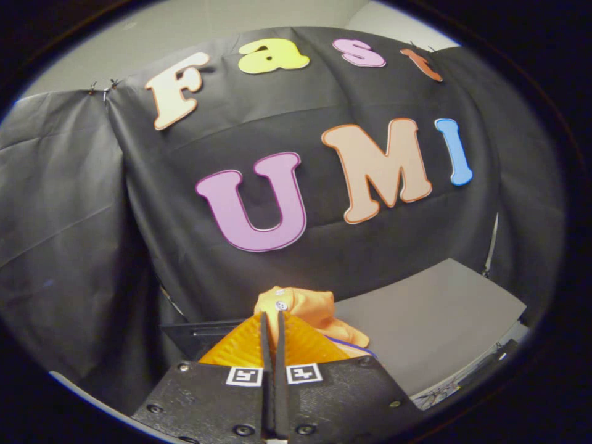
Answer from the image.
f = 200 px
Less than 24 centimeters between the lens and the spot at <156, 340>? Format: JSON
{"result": false}
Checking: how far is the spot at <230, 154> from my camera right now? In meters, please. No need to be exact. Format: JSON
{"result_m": 0.49}
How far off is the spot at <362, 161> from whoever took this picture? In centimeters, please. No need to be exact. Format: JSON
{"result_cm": 50}
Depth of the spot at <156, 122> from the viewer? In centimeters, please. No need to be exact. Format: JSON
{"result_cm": 43}
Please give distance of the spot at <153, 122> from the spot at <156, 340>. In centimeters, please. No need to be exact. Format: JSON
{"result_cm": 78}
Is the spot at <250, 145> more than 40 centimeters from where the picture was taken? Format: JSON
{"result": true}
